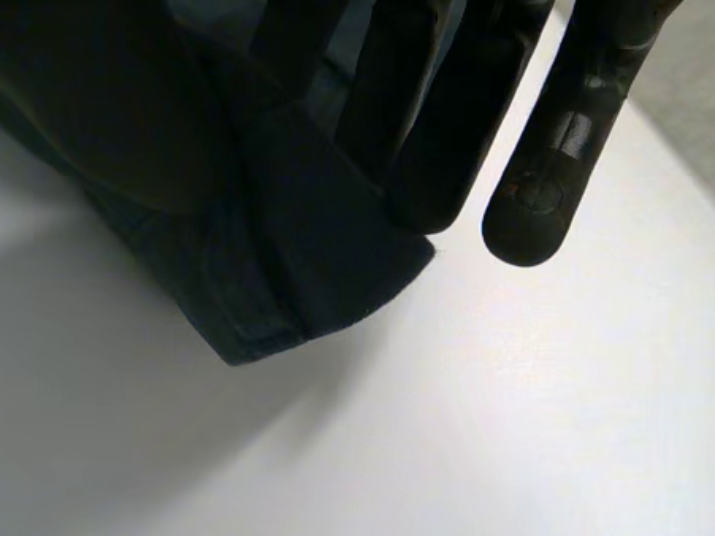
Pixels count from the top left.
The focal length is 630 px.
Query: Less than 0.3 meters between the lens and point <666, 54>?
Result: no
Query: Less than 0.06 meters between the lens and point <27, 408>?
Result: no
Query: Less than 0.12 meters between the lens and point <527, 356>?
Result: no
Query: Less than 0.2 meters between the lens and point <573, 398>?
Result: no
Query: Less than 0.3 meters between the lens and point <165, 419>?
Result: yes
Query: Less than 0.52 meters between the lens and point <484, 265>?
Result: yes
